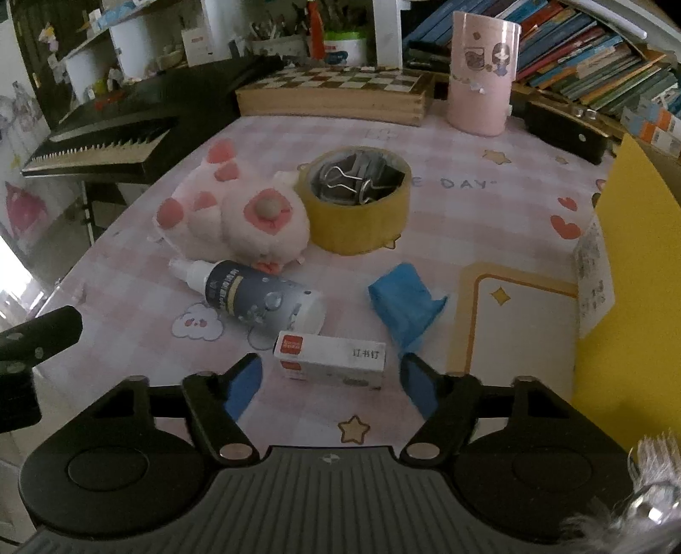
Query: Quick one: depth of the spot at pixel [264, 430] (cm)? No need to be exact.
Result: around 16 centimetres
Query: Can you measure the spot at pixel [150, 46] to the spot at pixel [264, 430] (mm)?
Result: around 1163 millimetres
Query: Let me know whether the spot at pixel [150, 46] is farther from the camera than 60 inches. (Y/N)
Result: N
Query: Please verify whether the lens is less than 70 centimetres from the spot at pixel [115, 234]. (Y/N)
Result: Y
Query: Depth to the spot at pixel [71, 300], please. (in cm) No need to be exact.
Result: around 24 centimetres
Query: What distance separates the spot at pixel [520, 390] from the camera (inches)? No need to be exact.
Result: around 3 inches
